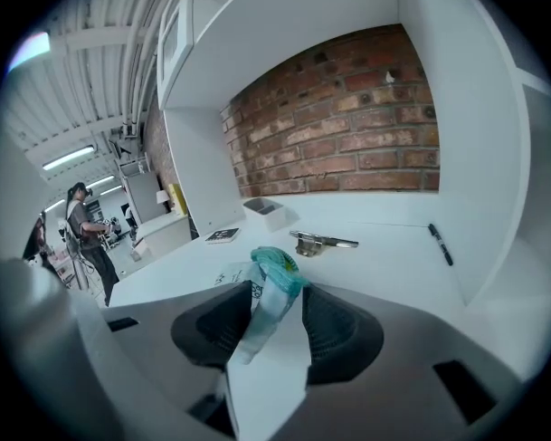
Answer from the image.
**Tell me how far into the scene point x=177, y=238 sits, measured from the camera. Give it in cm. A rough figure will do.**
Its depth is about 110 cm.

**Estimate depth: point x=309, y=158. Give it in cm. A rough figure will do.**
It's roughly 43 cm from the lens.

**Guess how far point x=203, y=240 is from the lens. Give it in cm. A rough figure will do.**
Depth: 46 cm.

